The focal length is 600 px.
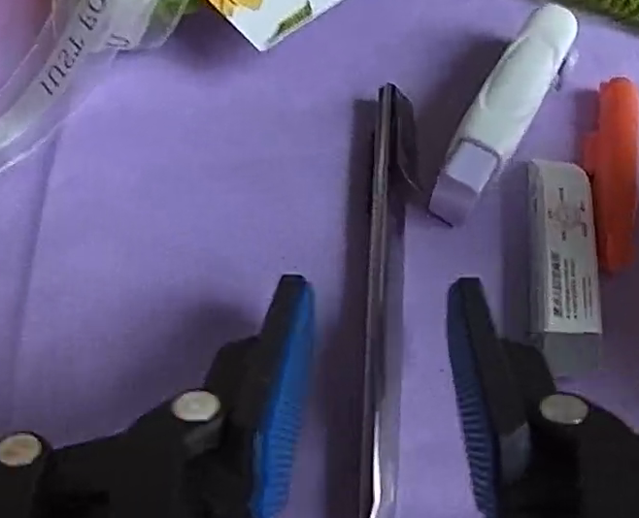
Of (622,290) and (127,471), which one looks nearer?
(127,471)

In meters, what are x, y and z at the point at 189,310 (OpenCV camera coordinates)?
(-0.032, 0.013, 0.145)

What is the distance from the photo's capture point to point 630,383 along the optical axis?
0.134 metres

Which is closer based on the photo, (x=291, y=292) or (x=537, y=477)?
(x=537, y=477)

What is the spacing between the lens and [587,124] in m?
0.168

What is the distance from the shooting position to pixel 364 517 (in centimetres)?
12.1

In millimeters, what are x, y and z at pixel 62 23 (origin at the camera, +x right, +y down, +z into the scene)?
(-80, -67, 159)

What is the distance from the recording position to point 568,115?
0.169 m

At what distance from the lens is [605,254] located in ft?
0.465

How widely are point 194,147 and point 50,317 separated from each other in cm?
6.3

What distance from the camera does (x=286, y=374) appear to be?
0.314 ft

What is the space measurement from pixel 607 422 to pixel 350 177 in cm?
10.2

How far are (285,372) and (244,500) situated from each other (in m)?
0.024

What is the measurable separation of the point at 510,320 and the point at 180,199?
0.092 meters

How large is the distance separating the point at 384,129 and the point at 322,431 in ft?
0.266

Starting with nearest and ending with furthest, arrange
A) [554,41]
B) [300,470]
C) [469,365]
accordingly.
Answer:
[469,365] < [300,470] < [554,41]

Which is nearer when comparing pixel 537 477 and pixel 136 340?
pixel 537 477

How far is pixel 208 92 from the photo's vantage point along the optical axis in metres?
0.173

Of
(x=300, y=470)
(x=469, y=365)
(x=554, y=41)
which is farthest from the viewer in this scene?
(x=554, y=41)

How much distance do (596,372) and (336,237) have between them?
0.245ft

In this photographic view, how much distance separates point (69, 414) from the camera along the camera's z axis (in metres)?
0.133

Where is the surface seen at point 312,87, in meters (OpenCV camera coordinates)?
(-0.003, -0.051, 0.174)

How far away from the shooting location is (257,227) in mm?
155
